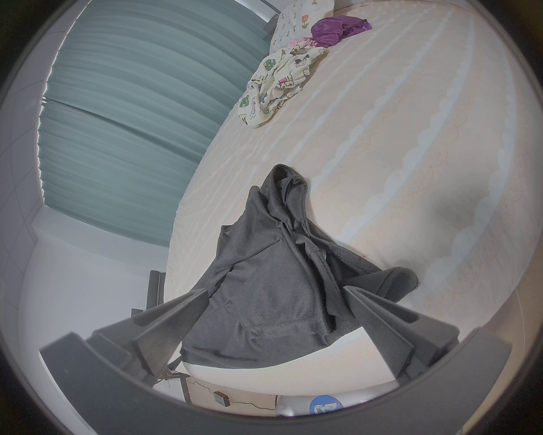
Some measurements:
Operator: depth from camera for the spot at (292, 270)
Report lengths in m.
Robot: 0.14 metres
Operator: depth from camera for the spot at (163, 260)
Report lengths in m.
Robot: 2.06 metres
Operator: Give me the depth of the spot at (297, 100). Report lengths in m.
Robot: 0.27 metres
